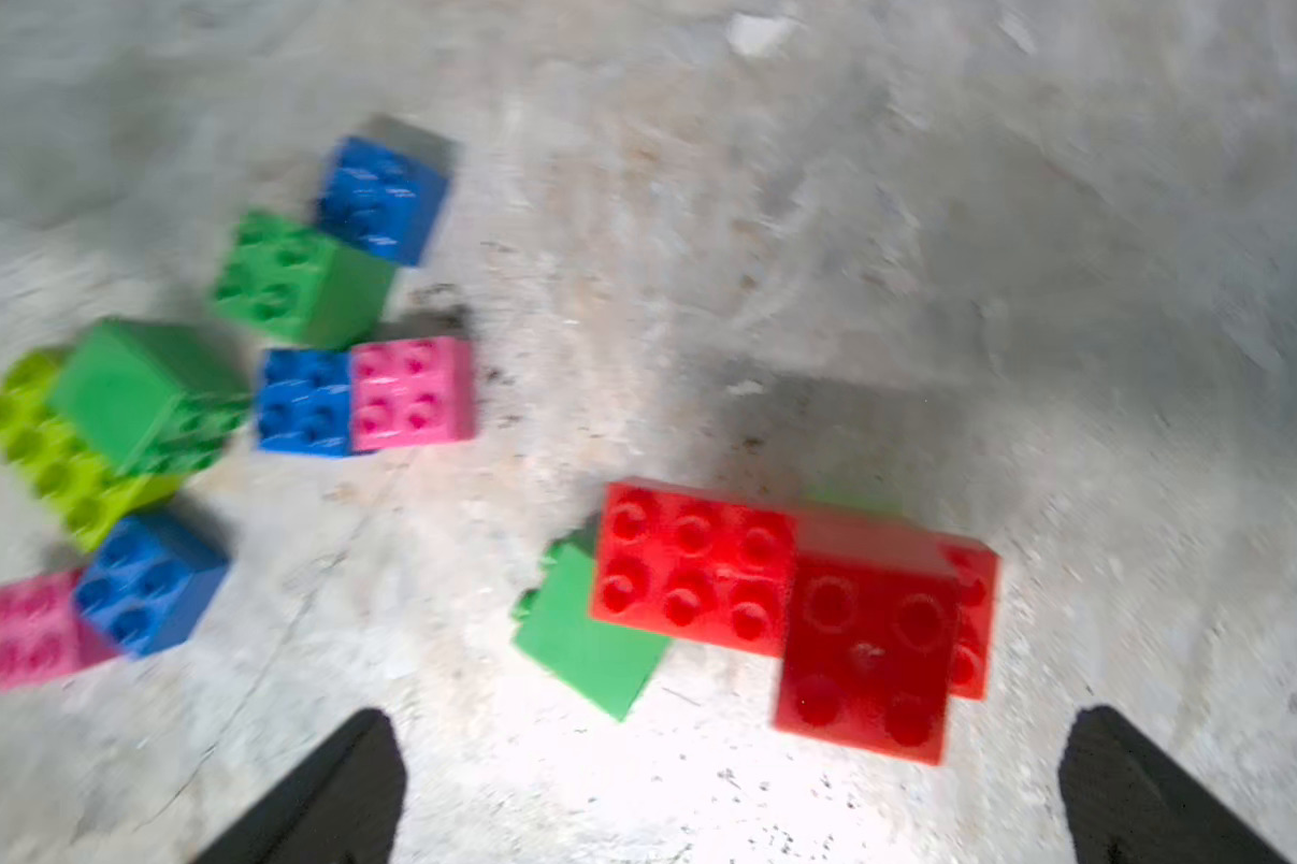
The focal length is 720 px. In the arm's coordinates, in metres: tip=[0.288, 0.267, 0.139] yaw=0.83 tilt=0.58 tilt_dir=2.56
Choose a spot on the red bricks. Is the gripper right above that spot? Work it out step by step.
Red bricks: at (692, 582)
Going straight down, the gripper lands at: (752, 603)
Error right in the image ~ -0.015 m
Error up in the image ~ 0.004 m
Image right, in the arm's axes = (cos(yaw), sin(yaw)) = (cos(0.83), sin(0.83)) = (0.675, 0.738)
Image up, in the arm's axes = (-sin(yaw), cos(yaw)) = (-0.738, 0.675)
Move = error right * image right + error up * image up = -0.015 * (0.675, 0.738) + 0.004 * (-0.738, 0.675) = (-0.013, -0.008) m
Goal = tip + move = (0.288, 0.267) + (-0.013, -0.008) = (0.275, 0.259) m
Distance to move = sqrt((-0.013)**2 + (-0.008)**2) = 0.015 m
Lined up (within 0.02 m)? 0.015 < 0.02, so yes
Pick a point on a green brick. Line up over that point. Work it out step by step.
Green brick: at (590, 647)
Going straight down, the gripper lands at: (752, 603)
Error right in the image ~ -0.047 m
Error up in the image ~ -0.018 m
Image right, in the arm's axes = (cos(yaw), sin(yaw)) = (cos(0.83), sin(0.83)) = (0.675, 0.738)
Image up, in the arm's axes = (-sin(yaw), cos(yaw)) = (-0.738, 0.675)
Move = error right * image right + error up * image up = -0.047 * (0.675, 0.738) + (-0.018) * (-0.738, 0.675) = (-0.018, -0.047) m
Goal = tip + move = (0.288, 0.267) + (-0.018, -0.047) = (0.270, 0.220) m
Distance to move = sqrt((-0.018)**2 + (-0.047)**2) = 0.050 m
Already lined up (within 0.02 m)? 0.050 >= 0.02, so no
